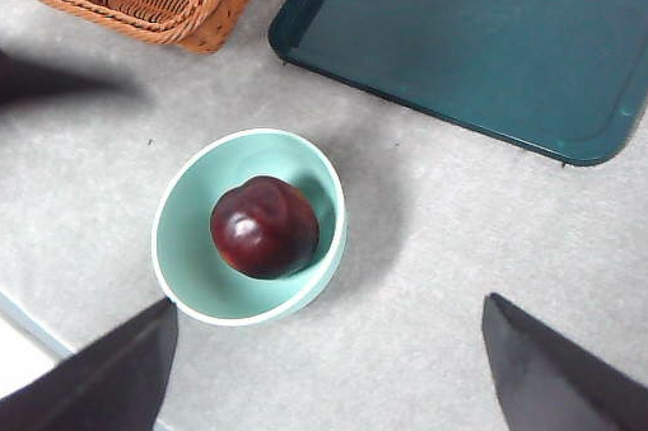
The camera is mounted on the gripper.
### How big is the gap between the gripper tips and the plum in centimeters? Format: JSON
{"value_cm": 18.6}

### Distance of the tray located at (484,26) from the lens in centimeters? Format: JSON
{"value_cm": 39.7}

### How far would my fingertips travel in a straight line to get to the bowl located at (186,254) in centimeters? Format: JSON
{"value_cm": 23.3}

### Where does the tray sit laterally compared with the fingertips in centimeters? Format: JSON Positive means right.
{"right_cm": 10.6}

